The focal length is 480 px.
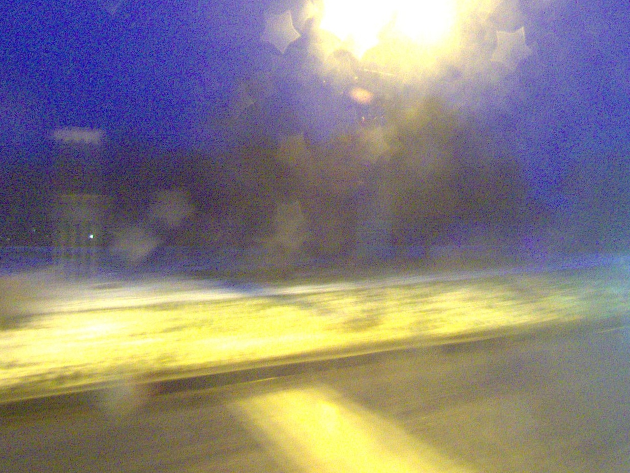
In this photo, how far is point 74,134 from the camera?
7688mm

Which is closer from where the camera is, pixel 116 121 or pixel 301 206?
pixel 116 121

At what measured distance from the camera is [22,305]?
23.4 ft

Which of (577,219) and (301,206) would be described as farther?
(577,219)

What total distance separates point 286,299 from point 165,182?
1587 cm

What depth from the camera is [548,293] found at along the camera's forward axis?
11385 millimetres

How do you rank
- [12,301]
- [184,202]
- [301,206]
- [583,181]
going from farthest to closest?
[184,202]
[583,181]
[301,206]
[12,301]

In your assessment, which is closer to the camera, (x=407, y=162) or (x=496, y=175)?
(x=407, y=162)

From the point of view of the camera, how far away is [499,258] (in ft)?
90.7

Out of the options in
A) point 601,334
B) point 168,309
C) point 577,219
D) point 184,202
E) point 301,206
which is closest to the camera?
point 601,334

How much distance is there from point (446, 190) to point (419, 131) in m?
6.48

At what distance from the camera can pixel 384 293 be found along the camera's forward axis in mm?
11209

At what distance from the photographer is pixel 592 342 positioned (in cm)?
711

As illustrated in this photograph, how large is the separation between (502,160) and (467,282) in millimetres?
16573

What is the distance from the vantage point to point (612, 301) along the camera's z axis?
9980mm

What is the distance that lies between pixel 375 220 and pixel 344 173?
15.1 metres

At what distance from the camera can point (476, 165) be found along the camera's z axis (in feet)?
93.8

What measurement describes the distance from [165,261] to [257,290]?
11477 millimetres

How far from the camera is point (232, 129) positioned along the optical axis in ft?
56.0

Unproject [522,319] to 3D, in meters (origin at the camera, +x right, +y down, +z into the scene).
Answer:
(3.46, 1.33, 7.85)

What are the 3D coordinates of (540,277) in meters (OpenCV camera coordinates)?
(7.51, 1.33, 15.60)

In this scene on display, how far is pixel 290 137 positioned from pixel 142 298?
9791mm

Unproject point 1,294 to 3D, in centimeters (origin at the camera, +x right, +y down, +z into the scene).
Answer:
(-417, 74, 687)
